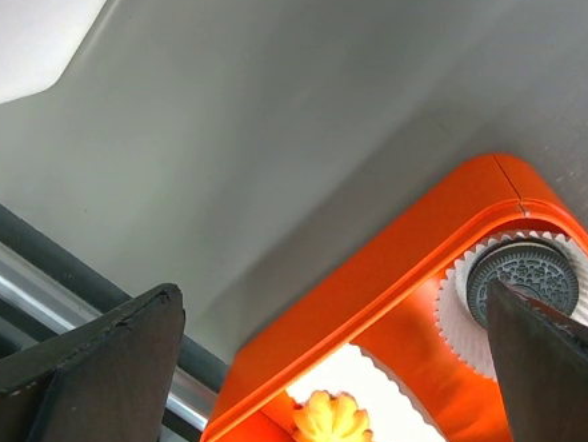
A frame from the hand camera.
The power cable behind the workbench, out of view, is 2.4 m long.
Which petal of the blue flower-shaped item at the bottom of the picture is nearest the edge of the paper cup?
The flower-shaped item at the bottom is yellow, not blue.

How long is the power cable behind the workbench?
2.4 m

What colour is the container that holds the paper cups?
Orange

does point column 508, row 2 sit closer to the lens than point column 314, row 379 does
Yes

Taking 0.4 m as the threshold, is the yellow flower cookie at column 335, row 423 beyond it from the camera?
No

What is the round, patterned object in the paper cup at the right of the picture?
A dark sandwich cookie

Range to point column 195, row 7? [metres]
0.204 m

